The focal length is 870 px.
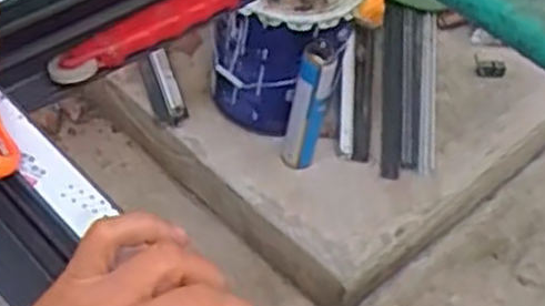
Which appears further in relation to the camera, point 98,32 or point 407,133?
point 407,133

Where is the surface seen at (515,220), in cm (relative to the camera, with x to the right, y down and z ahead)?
(53.0, 14.7, 194.9)

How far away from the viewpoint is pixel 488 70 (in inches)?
80.77

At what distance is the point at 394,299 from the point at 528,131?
0.544 meters

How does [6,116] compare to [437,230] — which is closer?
[6,116]

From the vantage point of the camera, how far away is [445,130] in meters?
1.853

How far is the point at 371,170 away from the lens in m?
1.794

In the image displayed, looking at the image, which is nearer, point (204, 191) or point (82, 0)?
point (82, 0)

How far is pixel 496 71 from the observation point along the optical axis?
6.762 ft

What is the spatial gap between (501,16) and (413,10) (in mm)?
1328

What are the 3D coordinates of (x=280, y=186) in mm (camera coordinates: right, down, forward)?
(16, 70, 1814)

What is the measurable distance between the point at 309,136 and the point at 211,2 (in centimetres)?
107.3

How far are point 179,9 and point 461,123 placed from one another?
52.41 inches

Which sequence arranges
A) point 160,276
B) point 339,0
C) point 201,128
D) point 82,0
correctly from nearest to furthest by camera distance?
point 160,276 → point 82,0 → point 339,0 → point 201,128

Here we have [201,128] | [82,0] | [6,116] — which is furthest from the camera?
[201,128]

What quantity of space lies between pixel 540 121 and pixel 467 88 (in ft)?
0.574

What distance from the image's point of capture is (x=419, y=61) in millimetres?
1977

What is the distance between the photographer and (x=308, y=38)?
161.7 centimetres

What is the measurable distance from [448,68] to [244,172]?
1.954 ft

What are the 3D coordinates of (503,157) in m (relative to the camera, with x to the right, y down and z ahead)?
(0.506, 0.011, 1.953)

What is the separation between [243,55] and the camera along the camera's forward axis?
170.5 cm

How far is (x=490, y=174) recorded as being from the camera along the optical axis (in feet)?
6.297

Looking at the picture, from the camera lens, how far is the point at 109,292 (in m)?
0.374
